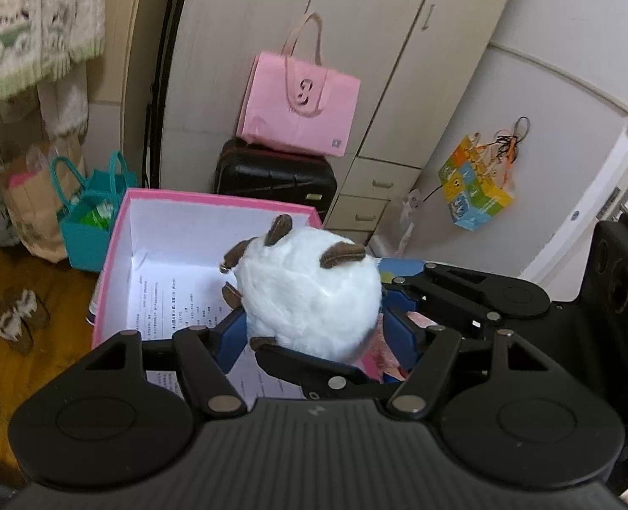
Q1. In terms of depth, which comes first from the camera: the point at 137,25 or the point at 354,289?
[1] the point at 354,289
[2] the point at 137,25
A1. [1]

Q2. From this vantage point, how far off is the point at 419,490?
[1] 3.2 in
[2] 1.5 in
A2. [2]

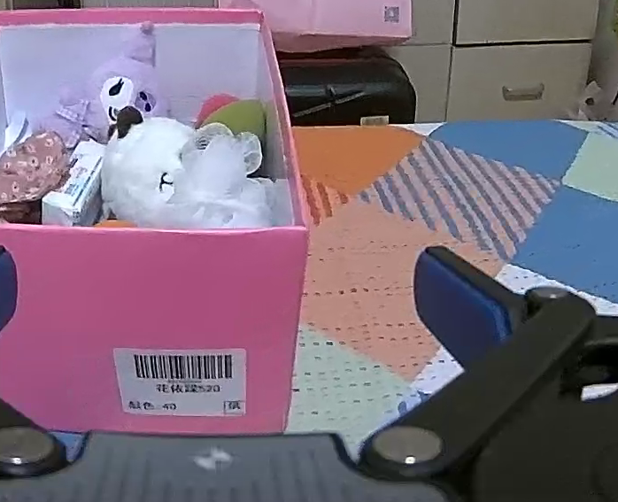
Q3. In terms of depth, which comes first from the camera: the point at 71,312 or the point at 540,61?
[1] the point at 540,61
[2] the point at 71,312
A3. [2]

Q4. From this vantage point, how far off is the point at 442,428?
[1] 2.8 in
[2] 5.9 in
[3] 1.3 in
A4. [1]

